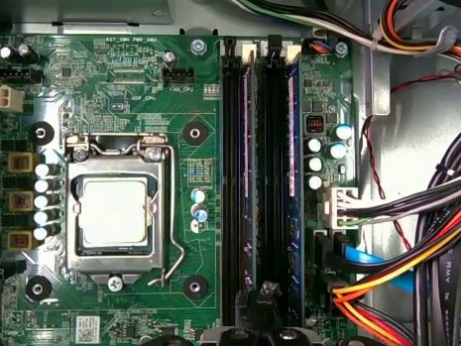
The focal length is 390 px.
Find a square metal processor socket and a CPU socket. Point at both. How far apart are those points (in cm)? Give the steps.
Square metal processor socket: at (114, 202), depth: about 18.6 cm
CPU socket: at (116, 171), depth: about 18.7 cm
Difference in the image plane: about 1.5 cm
Depth difference = 18.7 - 18.6 = 0.1 cm
Total distance = sqrt(difference in the image plane^2 + depth difference^2) = sqrt(1.5^2 + 0.1^2) = 1.5 cm
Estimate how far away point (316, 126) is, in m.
0.191
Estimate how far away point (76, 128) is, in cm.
19.2
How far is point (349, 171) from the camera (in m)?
0.194
